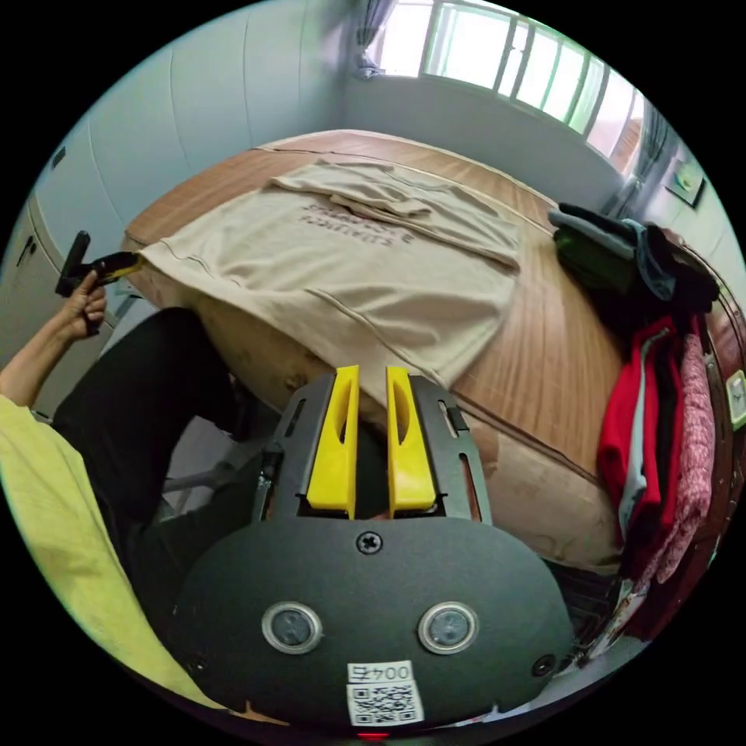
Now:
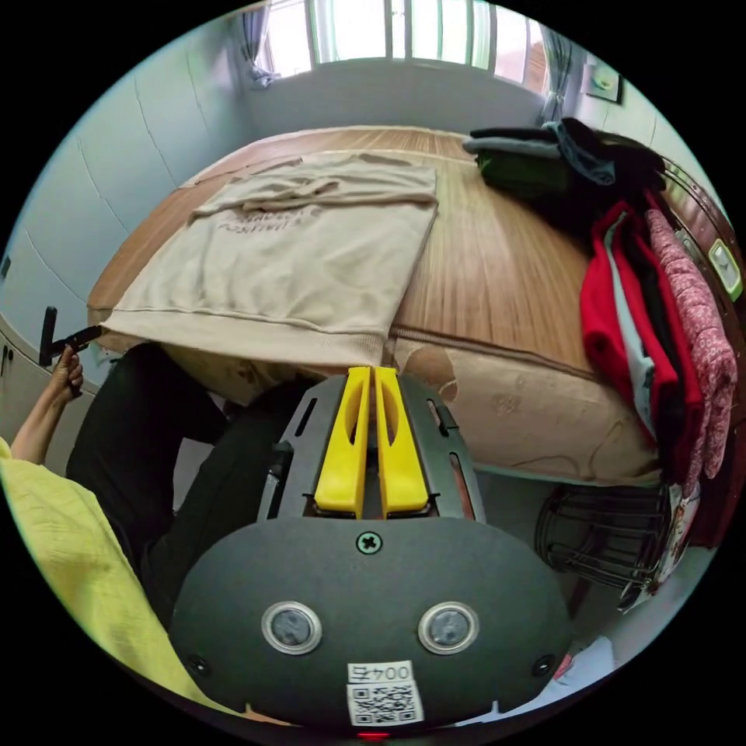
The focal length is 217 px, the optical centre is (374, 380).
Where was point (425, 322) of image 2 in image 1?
[488, 402]
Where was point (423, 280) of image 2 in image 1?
[494, 356]
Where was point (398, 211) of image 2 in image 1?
[484, 268]
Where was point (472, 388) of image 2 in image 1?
[508, 472]
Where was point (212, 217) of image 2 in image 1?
[292, 194]
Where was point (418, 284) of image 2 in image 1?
[489, 359]
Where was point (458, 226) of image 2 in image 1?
[530, 304]
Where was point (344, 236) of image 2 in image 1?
[431, 278]
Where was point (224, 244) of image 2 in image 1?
[301, 230]
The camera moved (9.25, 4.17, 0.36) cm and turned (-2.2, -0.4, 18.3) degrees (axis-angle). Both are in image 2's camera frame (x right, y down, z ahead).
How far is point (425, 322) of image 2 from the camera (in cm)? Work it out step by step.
Same point in image 1: (488, 402)
Lens distortion: too large to triangulate
Depth ≈ 26.9 cm
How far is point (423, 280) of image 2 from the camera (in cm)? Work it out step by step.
Same point in image 1: (494, 356)
Lens distortion: too large to triangulate
Depth ≈ 29.9 cm
